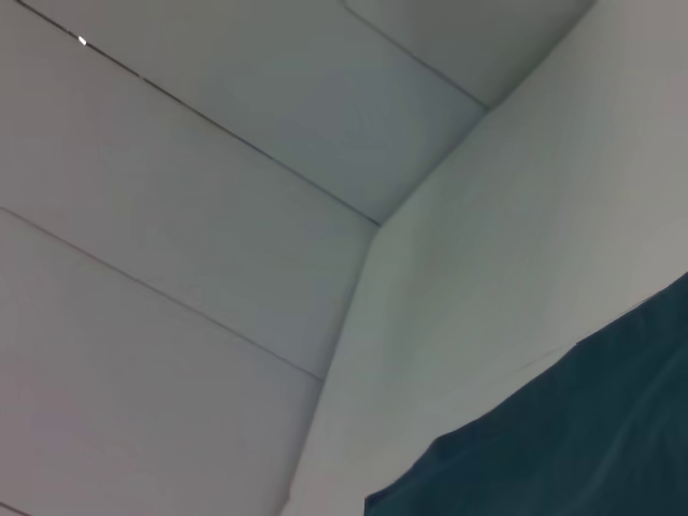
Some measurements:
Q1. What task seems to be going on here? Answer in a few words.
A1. No clear task visible

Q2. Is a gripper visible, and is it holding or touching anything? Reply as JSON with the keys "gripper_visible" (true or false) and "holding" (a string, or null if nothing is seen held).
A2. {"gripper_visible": false, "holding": null}

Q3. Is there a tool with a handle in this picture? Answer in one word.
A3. No

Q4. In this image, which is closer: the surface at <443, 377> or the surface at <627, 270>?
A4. surface at <627, 270>

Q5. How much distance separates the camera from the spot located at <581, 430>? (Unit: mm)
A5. 474

